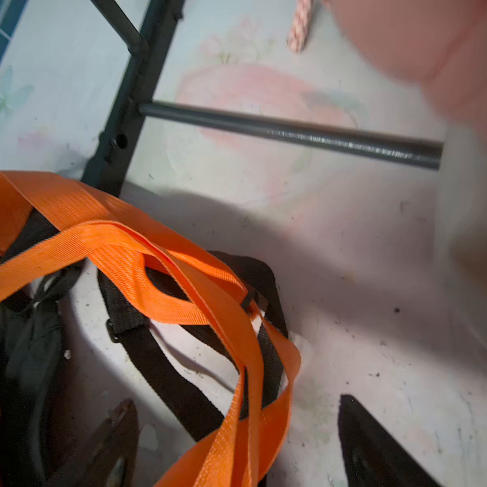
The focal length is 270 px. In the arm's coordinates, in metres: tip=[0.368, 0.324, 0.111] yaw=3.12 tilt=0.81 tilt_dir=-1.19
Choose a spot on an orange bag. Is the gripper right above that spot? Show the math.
Orange bag: at (108, 232)
Where the gripper would land: (256, 393)
Offset right in the picture ≈ -0.114 m
Offset up in the picture ≈ 0.090 m
Picture right, in the arm's axes = (cos(yaw), sin(yaw)) = (cos(3.12), sin(3.12)) = (-1.000, 0.022)
Picture up, in the arm's axes = (-sin(yaw), cos(yaw)) = (-0.022, -1.000)
Move = offset right · picture right + offset up · picture up = -0.114 · (-1.000, 0.022) + 0.090 · (-0.022, -1.000) = (0.112, -0.093) m
Goal = tip + move = (0.368, 0.324) + (0.112, -0.093) = (0.480, 0.231) m
Distance to move = √(0.112² + (-0.093)²) = 0.146 m
Lined up (within 0.02 m)? 0.146 ≥ 0.02, so no
